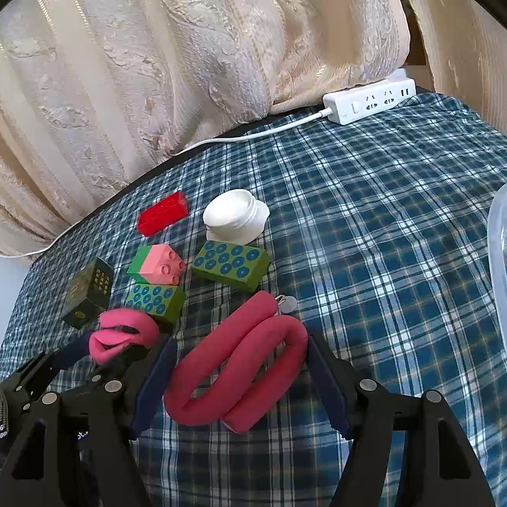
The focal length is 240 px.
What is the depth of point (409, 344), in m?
0.109
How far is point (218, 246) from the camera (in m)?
0.197
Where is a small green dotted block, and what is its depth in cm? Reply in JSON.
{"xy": [240, 266], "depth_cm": 17.4}
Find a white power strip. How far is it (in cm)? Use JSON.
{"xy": [352, 104], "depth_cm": 24.1}
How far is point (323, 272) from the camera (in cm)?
15.9
